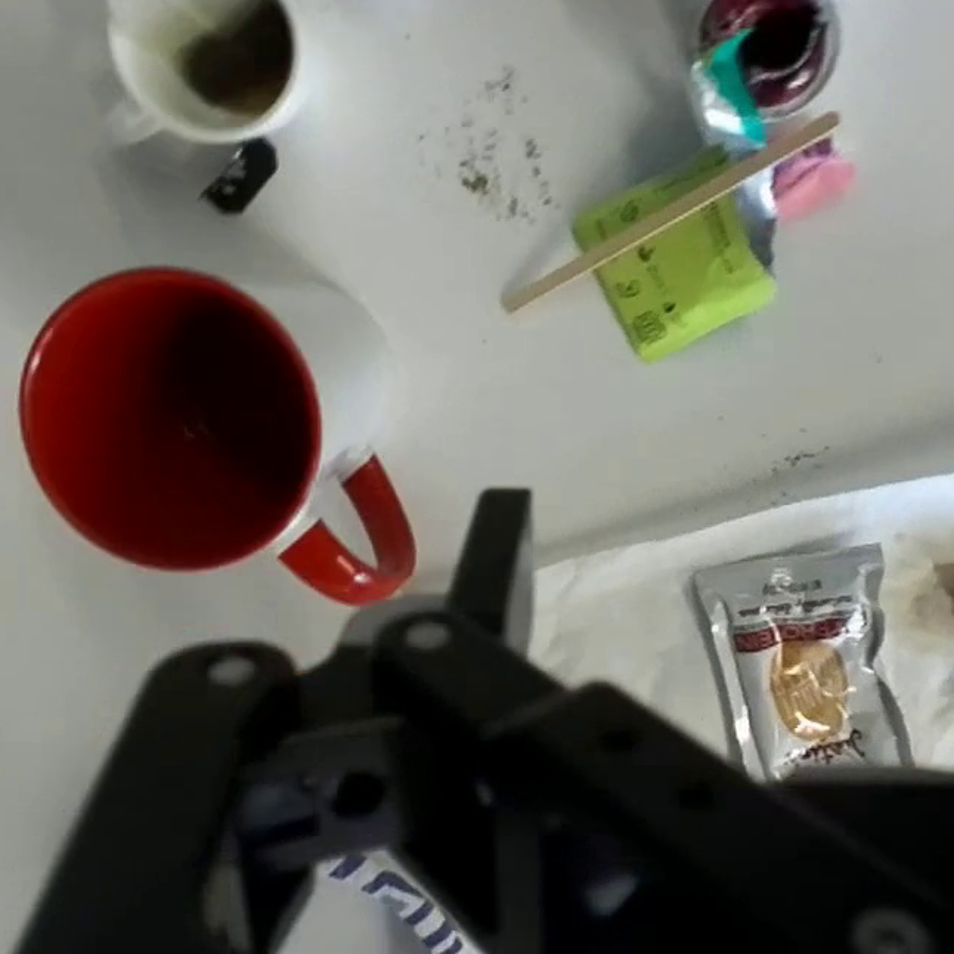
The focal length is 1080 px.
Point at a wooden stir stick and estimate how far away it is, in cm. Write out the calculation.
Position in the image: (815, 129)
Edges: (505, 308), (838, 116)
Apparent size = √((838 − 505)² + (308 − 116)²) = 384 px
Actual size ≈ 13.6 cm
Distance = focal length × actual size ÷ apparent size = 1080 × 13.6 ÷ 384 = 38.2 cm
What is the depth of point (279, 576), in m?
0.429
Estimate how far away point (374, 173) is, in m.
0.400
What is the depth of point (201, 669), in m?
0.107
